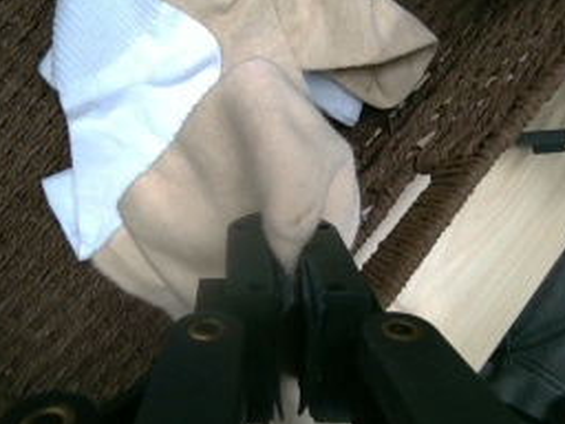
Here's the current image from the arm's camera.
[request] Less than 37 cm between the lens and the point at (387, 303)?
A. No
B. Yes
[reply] B.
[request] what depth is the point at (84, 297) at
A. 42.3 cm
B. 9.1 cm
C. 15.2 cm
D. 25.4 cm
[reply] D.
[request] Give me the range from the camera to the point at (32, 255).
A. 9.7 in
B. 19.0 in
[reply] A.
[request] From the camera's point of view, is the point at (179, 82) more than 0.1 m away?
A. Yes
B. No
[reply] A.
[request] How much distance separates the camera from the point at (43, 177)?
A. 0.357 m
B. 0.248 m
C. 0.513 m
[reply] B.
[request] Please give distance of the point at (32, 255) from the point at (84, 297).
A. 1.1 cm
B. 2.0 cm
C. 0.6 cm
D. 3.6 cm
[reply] D.
